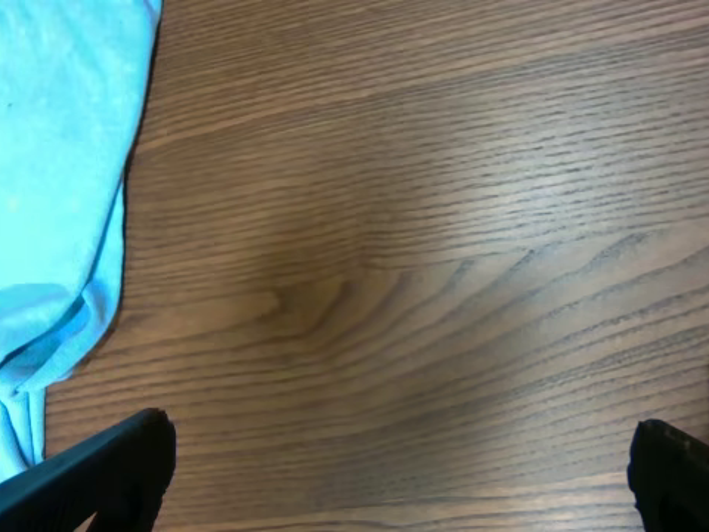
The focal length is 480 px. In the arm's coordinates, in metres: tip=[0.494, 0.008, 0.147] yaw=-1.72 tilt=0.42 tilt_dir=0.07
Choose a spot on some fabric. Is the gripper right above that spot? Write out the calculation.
Fabric: pixel (40, 61)
Spot straight below the gripper: (431, 320)
Gap right in the picture ≈ -0.202 m
Gap up in the picture ≈ 0.131 m
Picture right, in the arm's axes = (cos(yaw), sin(yaw)) = (cos(-1.72), sin(-1.72)) = (-0.149, -0.989)
Picture up, in the arm's axes = (-sin(yaw), cos(yaw)) = (0.989, -0.149)
Move = gap right × picture right + gap up × picture up = -0.202 × (-0.149, -0.989) + 0.131 × (0.989, -0.149) = (0.160, 0.180) m
Target = tip + move = (0.494, 0.008) + (0.160, 0.180) = (0.654, 0.188) m
Length of the move = √(0.160² + 0.180²) = 0.241 m
Lined up (within 0.02 m)? 0.241 ≥ 0.02, so no
